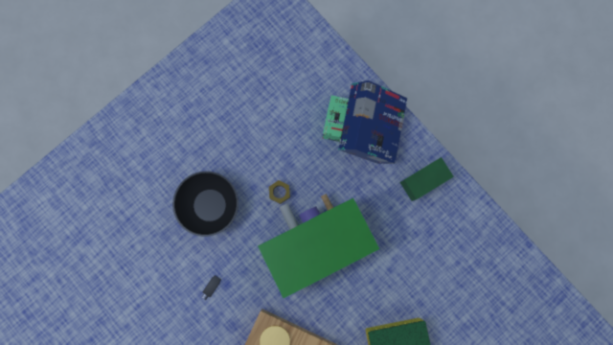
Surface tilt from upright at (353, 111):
35 degrees
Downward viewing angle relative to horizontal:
83 degrees
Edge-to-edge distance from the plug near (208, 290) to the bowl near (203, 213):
6.7 cm
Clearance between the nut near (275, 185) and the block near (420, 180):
17.6 cm
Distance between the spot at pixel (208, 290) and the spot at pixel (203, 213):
12.0 cm
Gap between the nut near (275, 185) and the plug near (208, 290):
14.5 cm
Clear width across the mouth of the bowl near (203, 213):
9.3 cm
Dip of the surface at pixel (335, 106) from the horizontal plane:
0 degrees
